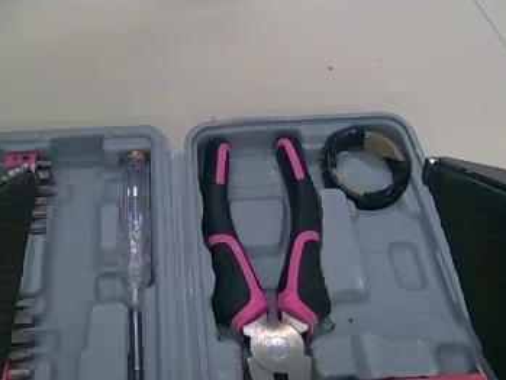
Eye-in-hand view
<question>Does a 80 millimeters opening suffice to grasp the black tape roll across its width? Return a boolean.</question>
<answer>True</answer>
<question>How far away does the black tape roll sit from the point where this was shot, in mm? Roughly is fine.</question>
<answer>The depth is 296 millimeters.</answer>
